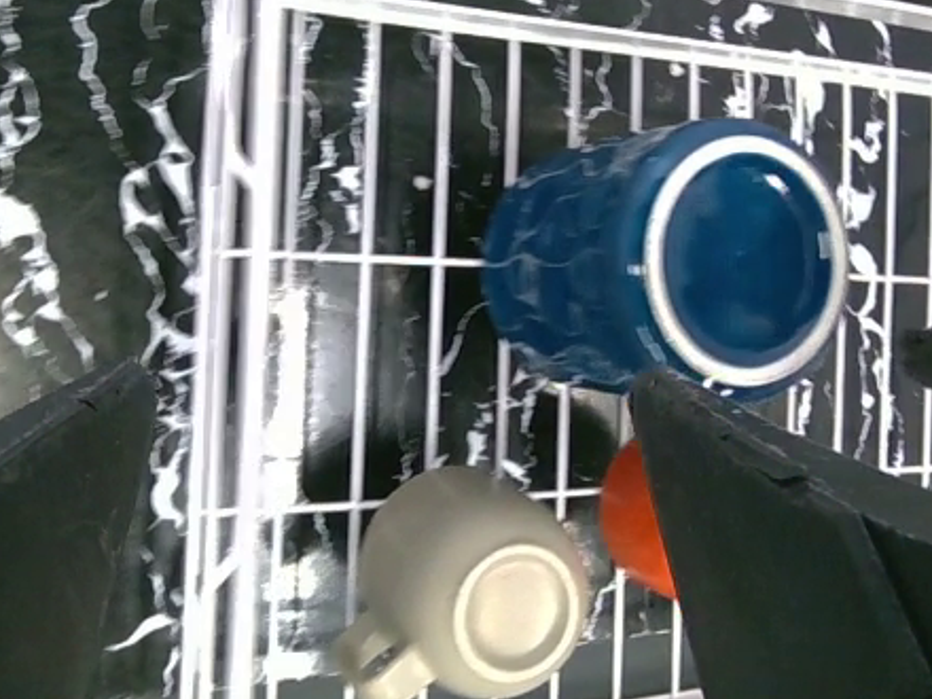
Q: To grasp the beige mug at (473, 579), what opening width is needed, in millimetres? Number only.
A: 73
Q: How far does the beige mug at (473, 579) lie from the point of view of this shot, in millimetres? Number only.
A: 234
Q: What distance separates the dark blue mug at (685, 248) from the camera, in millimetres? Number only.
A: 224
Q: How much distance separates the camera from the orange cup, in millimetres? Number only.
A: 295
